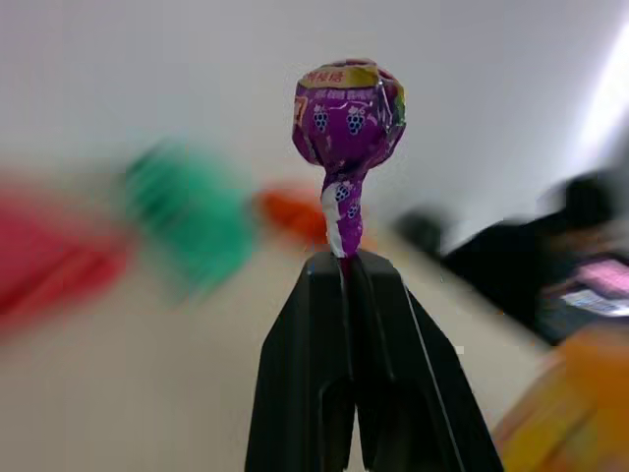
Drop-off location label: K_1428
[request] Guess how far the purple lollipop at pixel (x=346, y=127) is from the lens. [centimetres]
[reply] 9 cm
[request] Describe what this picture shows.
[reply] A black gripper holds up a lollipop in a purple wrapper with grape pictures, in front of a blurry pale surface with red, green and orange objects and what looks like a person in dark clothing on the right.
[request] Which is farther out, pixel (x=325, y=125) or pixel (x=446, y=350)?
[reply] pixel (x=325, y=125)
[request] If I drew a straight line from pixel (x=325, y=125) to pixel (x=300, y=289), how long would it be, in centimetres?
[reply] 4 cm
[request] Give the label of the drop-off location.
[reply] The drop-off location label is K_1428.
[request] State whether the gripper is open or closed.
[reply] Closed on a lollipop stick.
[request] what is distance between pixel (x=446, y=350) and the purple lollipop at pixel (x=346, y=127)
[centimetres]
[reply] 5 cm
